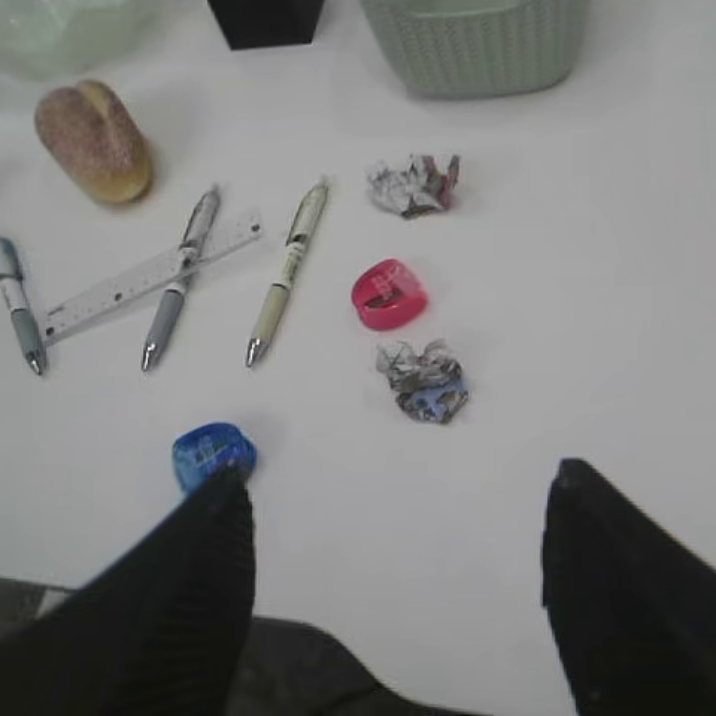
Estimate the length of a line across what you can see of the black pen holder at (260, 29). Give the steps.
Real span ≈ 7.7 cm
Edges: (220, 24), (316, 24)
Apparent span = 316 - 220 = 96 px
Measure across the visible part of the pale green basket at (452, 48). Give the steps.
Real span ≈ 12.8 cm
Edges: (381, 49), (578, 49)
Apparent span = 578 - 381 = 197 px
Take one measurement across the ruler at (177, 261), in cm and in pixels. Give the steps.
Real span ≈ 15.8 cm
Edges: (41, 331), (259, 220)
Apparent span = sqrt((259 - 41)^2 + (331 - 220)^2) = 245 px
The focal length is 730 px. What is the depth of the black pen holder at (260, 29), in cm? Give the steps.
Distance = focal length * real span / apparent span = 730 * 7.7 / 96 = 58.6 cm
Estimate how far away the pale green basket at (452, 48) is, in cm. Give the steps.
Distance = focal length * real span / apparent span = 730 * 12.8 / 197 = 47.4 cm
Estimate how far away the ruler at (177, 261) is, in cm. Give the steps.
Distance = focal length * real span / apparent span = 730 * 15.8 / 245 = 47.1 cm
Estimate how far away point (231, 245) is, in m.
0.460
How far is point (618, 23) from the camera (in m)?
0.522
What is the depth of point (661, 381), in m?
0.367
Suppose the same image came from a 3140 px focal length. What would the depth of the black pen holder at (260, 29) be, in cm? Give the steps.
Distance = focal length * real span / apparent span = 3140 * 7.7 / 96 = 251.9 cm
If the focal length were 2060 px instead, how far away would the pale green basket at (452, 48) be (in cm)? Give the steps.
Distance = focal length * real span / apparent span = 2060 * 12.8 / 197 = 133.8 cm
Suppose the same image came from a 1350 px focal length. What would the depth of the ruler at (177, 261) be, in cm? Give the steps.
Distance = focal length * real span / apparent span = 1350 * 15.8 / 245 = 87.1 cm
